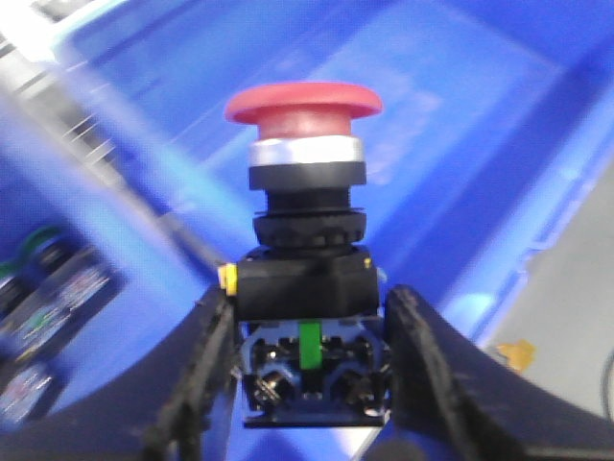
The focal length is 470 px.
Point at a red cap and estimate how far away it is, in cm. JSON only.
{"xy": [305, 109], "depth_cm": 10.6}
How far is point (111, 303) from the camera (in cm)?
39.1
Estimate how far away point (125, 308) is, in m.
0.390
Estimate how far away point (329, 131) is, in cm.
10.8
